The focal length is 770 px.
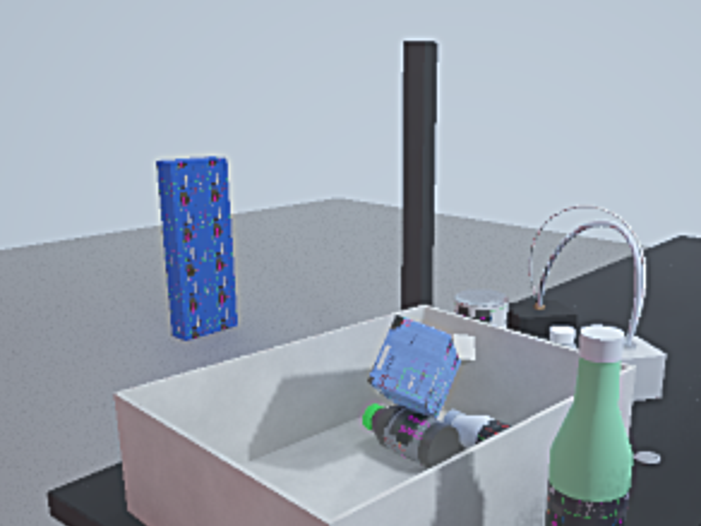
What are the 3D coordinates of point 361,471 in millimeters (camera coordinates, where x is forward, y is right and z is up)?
(788, 11, -218)

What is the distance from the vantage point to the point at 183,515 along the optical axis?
0.651 meters

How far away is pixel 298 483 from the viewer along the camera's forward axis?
30.27 inches

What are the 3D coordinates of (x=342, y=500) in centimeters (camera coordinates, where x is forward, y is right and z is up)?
(73.4, -0.8, -23.1)

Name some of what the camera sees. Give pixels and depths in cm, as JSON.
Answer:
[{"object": "box", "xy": [416, 366], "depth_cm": 72.5}, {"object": "bottle", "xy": [411, 433], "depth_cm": 78.3}]

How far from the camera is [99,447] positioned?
2.374 metres

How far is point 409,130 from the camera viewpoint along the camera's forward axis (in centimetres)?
228.6

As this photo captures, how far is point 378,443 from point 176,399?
23.0 cm

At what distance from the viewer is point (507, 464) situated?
61.8 cm

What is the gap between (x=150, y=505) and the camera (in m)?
0.699

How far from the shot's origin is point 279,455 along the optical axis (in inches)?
32.69

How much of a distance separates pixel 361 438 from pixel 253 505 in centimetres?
31.4

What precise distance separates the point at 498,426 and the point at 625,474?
27.7 cm

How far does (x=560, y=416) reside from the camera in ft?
2.169
